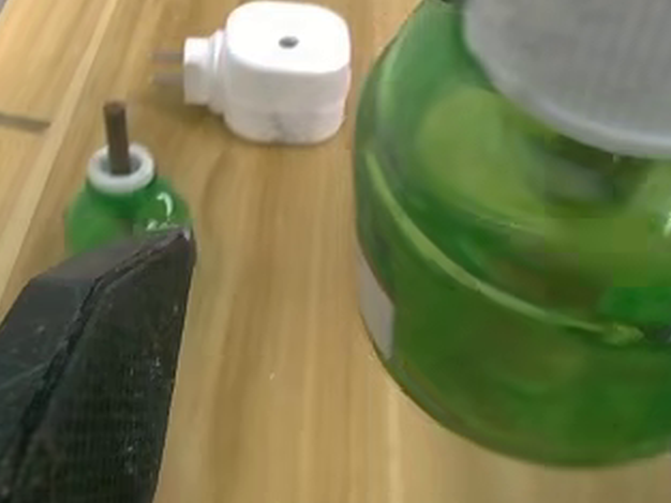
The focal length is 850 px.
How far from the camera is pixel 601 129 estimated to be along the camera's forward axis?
0.060m

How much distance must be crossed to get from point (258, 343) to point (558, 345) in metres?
0.232

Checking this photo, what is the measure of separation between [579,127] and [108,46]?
0.380 metres

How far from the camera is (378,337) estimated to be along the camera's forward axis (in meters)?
0.092

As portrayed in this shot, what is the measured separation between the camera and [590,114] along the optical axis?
5.9 centimetres

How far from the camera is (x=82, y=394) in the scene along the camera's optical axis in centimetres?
7.2

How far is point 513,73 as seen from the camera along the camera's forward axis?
0.060m

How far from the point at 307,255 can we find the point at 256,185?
1.67 inches

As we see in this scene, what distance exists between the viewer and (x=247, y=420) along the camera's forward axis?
10.99 inches

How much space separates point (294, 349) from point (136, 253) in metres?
0.210

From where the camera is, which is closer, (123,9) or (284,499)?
(284,499)

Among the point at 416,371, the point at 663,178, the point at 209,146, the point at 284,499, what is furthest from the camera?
the point at 209,146

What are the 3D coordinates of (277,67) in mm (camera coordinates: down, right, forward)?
(-74, -23, 337)

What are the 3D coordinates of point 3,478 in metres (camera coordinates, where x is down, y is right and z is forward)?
(0.016, -0.023, 0.062)

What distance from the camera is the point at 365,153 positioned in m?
0.079

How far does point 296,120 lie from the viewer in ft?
1.155

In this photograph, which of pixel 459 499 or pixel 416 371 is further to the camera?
pixel 459 499
